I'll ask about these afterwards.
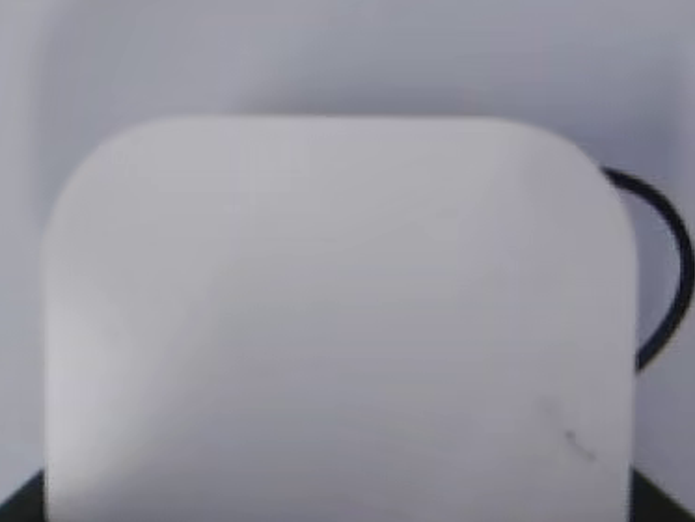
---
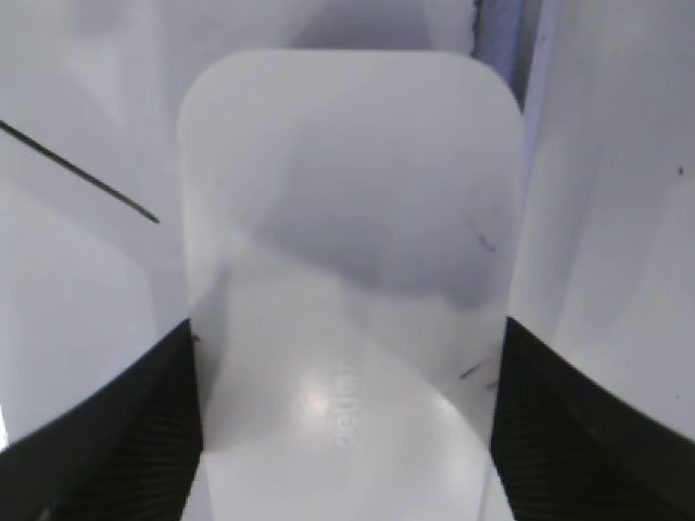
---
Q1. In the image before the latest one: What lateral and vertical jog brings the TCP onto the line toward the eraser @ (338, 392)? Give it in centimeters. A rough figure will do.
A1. right 0 centimetres and up 3 centimetres

